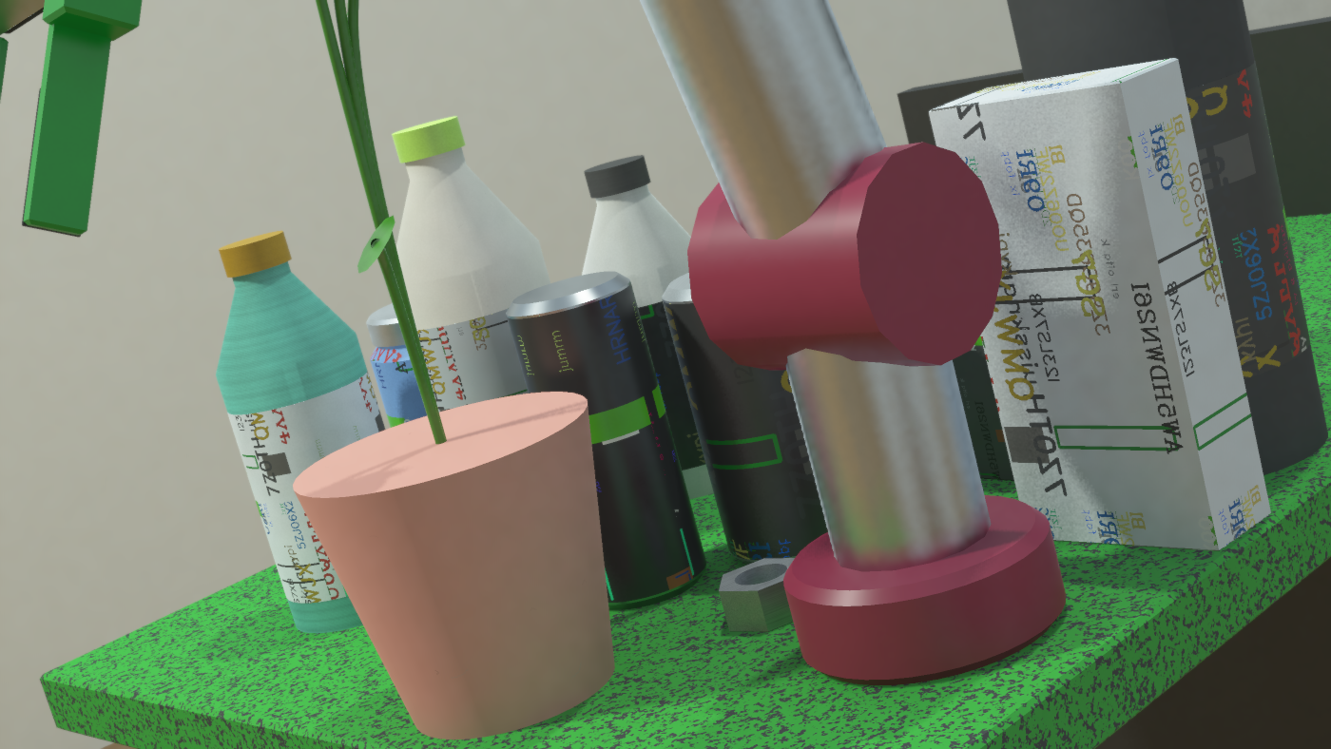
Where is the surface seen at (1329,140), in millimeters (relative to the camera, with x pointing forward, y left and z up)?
(1170, -400, 141)

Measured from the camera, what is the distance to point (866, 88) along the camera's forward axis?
14.203 feet

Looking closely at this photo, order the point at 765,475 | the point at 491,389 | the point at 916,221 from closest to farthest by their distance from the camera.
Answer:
the point at 916,221, the point at 765,475, the point at 491,389

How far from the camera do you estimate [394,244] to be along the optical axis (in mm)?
707

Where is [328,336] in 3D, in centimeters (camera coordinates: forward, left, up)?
(86.9, 15.1, 1.7)

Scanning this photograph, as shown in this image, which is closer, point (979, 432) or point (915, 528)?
point (915, 528)

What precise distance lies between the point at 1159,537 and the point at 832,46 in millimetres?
227

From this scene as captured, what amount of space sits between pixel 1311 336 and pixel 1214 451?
0.889 feet

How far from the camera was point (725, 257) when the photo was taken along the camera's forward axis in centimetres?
65.6

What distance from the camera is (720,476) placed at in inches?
31.82

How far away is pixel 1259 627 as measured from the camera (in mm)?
1324

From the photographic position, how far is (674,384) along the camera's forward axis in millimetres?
929

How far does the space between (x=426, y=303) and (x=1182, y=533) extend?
0.335 meters

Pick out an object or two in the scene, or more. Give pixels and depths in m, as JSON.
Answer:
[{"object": "nut", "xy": [756, 596], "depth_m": 0.734}, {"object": "box", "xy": [1110, 311], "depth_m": 0.695}]

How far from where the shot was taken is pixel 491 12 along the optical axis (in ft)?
12.618

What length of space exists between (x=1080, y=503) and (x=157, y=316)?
2999mm

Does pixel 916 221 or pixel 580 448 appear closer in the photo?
pixel 916 221

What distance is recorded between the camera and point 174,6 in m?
3.518
